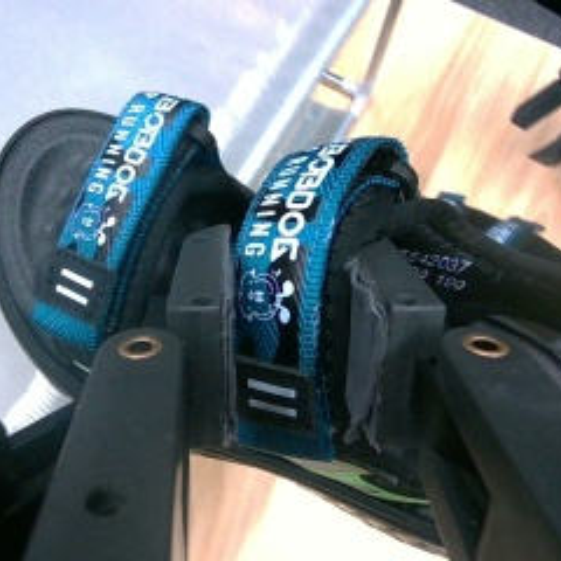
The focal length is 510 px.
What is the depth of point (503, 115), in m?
0.464
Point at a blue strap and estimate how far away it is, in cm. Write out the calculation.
Position in the image: (136, 169)
Edges: (61, 337), (169, 96)
Size in the image = √((169 − 61)² + (337 − 96)²) = 264 px
Physical size ≈ 6.6 cm
Distance = focal length × physical size ÷ size in the image = 510 × 6.6 ÷ 264 = 12.8 cm
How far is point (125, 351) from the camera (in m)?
0.078
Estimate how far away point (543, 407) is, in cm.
6.3
